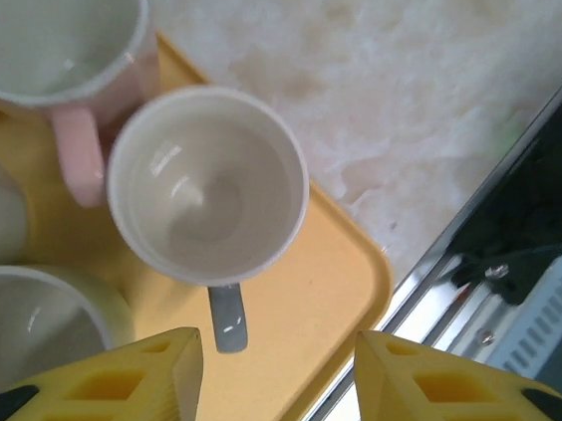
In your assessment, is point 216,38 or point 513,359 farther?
point 513,359

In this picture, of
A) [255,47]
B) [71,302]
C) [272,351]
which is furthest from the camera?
[255,47]

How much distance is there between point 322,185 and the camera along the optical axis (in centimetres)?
27.8

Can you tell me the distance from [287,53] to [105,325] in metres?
0.222

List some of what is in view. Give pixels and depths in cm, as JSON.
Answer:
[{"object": "grey handle", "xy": [228, 319], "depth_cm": 16.9}, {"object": "yellow tray", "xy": [331, 292], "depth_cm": 26.7}]

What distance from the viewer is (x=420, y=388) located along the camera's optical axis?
0.065m

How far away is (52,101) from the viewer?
0.462ft

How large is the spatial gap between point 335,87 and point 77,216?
0.197m

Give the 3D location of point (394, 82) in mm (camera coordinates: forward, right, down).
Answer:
(299, 87, -99)

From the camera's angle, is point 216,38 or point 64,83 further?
point 216,38

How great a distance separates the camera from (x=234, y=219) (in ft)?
0.803

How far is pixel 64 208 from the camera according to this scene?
235 mm

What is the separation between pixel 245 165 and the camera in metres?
0.210

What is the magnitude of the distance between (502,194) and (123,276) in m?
0.280

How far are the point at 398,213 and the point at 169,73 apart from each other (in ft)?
0.616

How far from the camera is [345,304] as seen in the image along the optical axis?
0.880ft

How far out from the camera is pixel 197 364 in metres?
0.091

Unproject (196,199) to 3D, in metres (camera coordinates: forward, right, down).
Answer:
(0.239, -0.051, -0.007)
